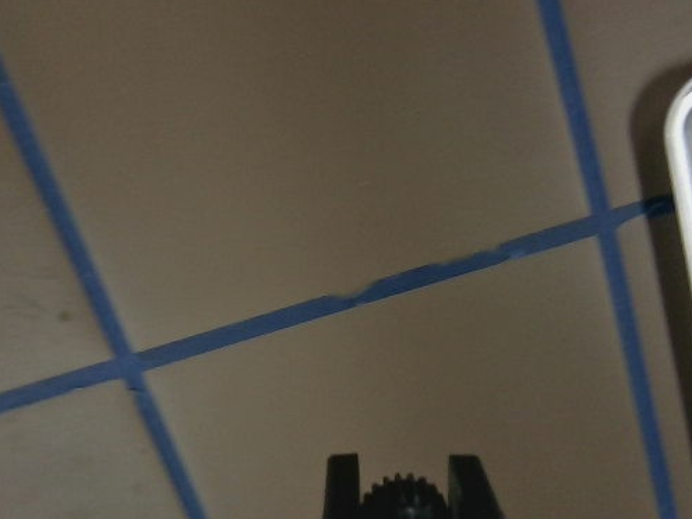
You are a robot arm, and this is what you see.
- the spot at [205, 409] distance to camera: 32.5 centimeters.
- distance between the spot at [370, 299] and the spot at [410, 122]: 8.6 centimeters.
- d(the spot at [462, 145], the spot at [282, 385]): 14.5 centimeters.
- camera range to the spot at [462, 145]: 29.7 centimeters.
